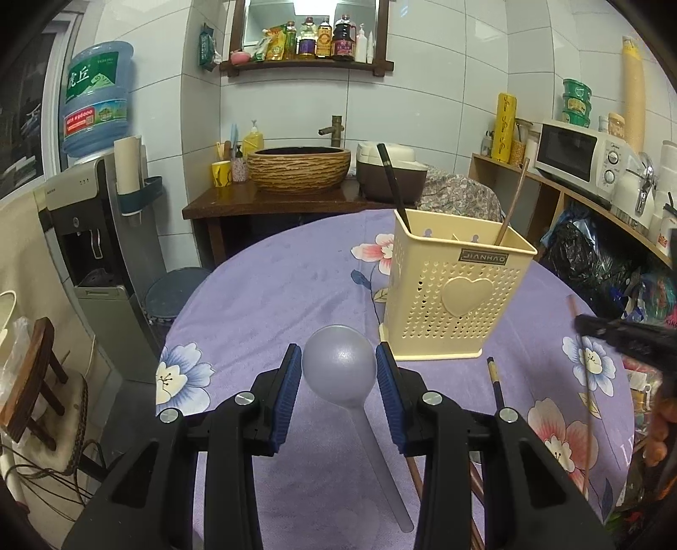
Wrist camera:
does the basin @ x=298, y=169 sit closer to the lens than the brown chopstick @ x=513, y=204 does no
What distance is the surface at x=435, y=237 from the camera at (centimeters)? That's 26.5 cm.
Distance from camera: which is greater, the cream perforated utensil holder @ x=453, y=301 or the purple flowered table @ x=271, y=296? Looks like the purple flowered table.
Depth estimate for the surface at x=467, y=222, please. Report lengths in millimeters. Maybe 256 mm.
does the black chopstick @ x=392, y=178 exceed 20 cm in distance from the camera yes
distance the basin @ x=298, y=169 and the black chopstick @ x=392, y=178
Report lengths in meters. It's about 0.600 m.
